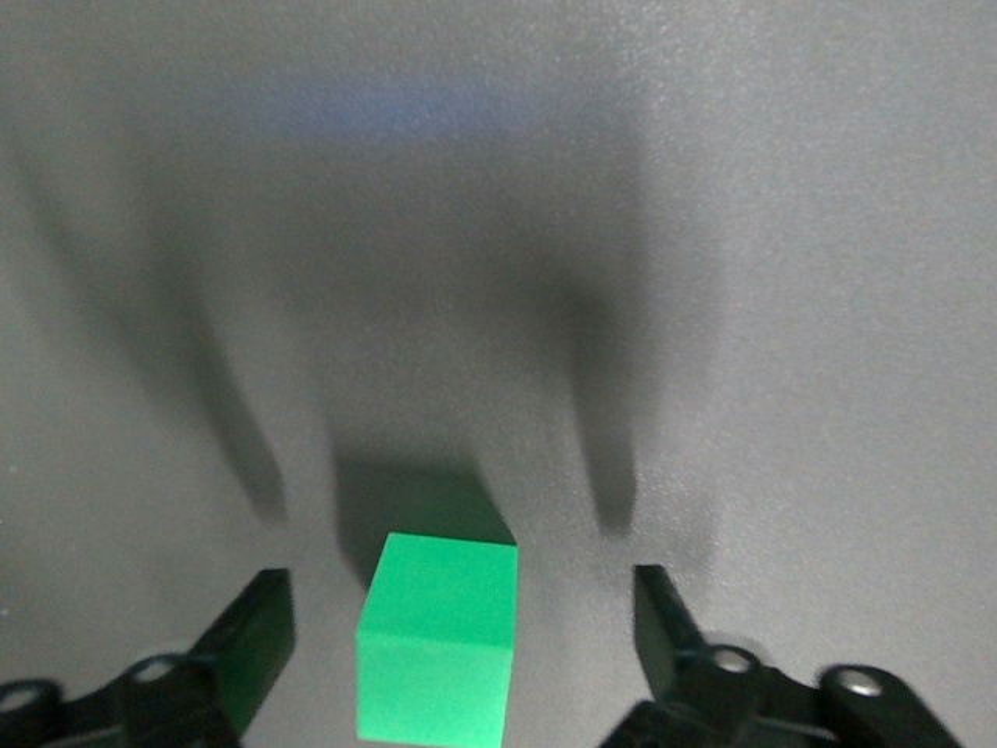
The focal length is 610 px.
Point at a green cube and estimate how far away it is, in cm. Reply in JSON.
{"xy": [438, 622], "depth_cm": 13.3}
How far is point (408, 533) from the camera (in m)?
0.158
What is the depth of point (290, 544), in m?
0.161
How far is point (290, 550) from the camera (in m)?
0.162
